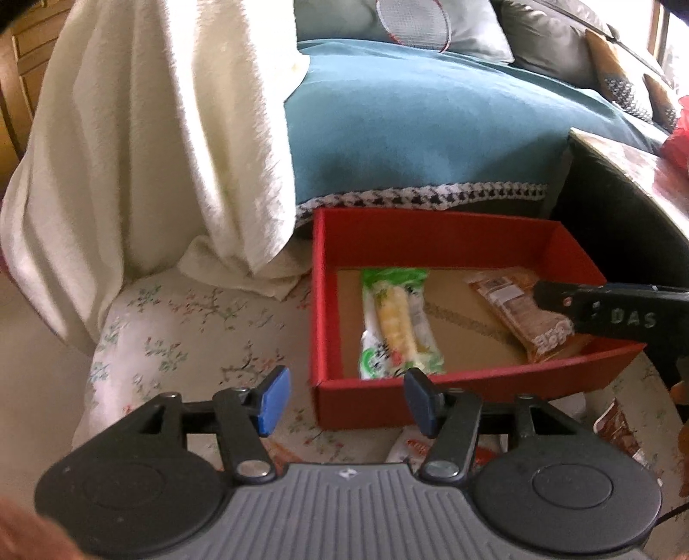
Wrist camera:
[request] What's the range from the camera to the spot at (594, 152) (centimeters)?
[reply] I'd say 25.2 cm.
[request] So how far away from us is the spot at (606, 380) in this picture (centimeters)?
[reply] Estimated at 21.3 cm.
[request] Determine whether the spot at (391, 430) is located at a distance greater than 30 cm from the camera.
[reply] no
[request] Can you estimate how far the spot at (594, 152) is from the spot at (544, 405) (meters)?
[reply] About 0.343 m apart.
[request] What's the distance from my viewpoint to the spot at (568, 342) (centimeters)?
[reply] I'd estimate 24.6 cm.
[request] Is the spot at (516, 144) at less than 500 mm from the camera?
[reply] yes
